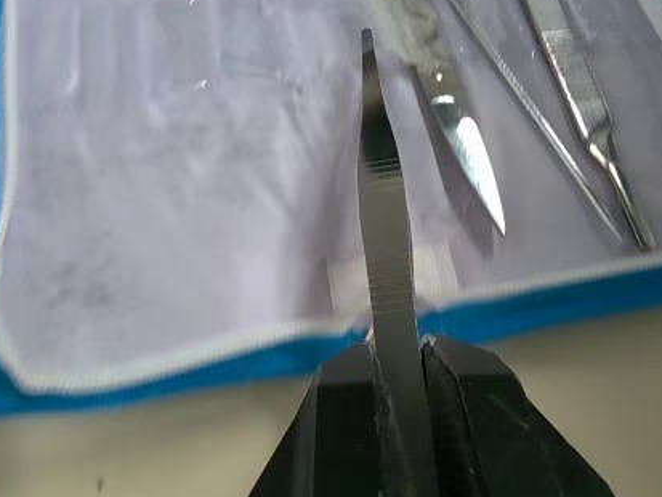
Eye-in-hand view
camera to the spot at (170, 406) distance pls
[A] 63 mm
[B] 90 mm
[C] 128 mm
[D] 183 mm
[C] 128 mm

Estimate the real-world distance between the spot at (374, 494) and the spot at (170, 406).
[A] 78 mm
[B] 137 mm
[C] 241 mm
[A] 78 mm

what is the distance from camera to the spot at (197, 191) minus the distance to the spot at (68, 452)
22 mm

Which of the spot at (374, 494) or the spot at (135, 196) is the shorter distance from the camera?
[A] the spot at (135, 196)
[B] the spot at (374, 494)
[B] the spot at (374, 494)

Measure the spot at (412, 464) to the spot at (197, 191), straight line.
[A] 254 mm
[B] 90 mm
[C] 151 mm
[B] 90 mm

Camera distance of the spot at (412, 464)?
[A] 125 mm
[B] 79 mm
[B] 79 mm

Range to the spot at (85, 95)?
[A] 162 mm
[B] 250 mm
[C] 67 mm
[D] 104 mm
[A] 162 mm

